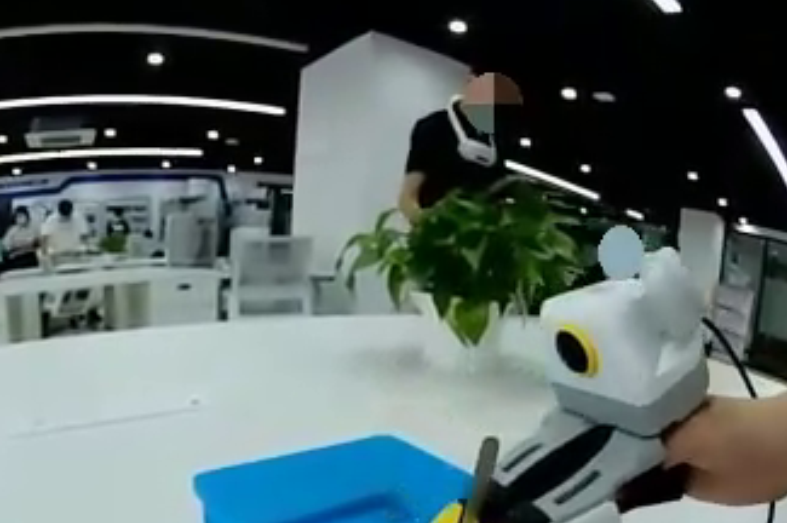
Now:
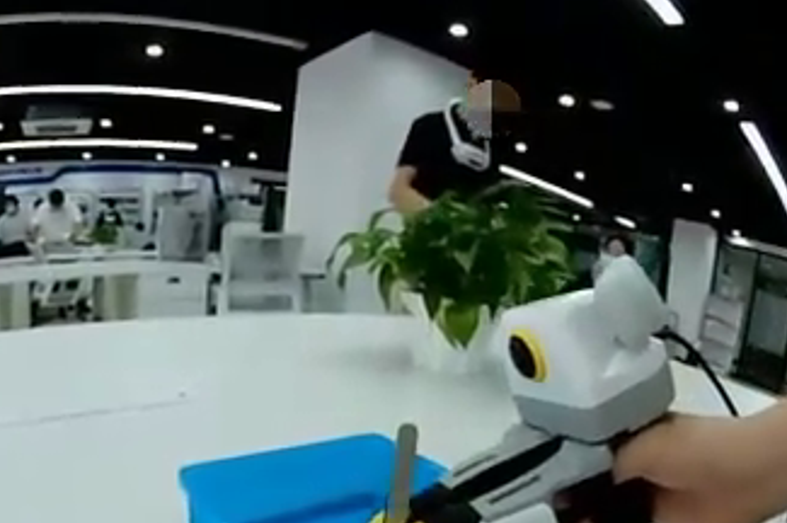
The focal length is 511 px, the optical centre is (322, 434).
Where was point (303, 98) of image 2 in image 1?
[307, 100]
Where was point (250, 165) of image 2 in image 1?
[256, 170]
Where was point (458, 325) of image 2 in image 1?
[468, 323]
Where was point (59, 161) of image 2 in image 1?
[65, 171]
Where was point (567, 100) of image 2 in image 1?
[570, 93]
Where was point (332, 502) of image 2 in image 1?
[349, 504]
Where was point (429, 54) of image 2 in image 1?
[430, 52]
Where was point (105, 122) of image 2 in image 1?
[109, 131]
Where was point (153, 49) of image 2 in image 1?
[155, 57]
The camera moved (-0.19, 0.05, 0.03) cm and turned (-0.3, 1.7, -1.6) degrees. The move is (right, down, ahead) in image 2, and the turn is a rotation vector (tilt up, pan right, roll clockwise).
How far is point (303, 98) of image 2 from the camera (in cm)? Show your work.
In image 1: (307, 100)
Lens distortion: too large to triangulate
Estimated depth ≈ 352.7 cm
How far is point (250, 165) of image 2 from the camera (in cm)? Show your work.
In image 1: (256, 170)
Lens distortion: too large to triangulate
Estimated depth ≈ 496.3 cm
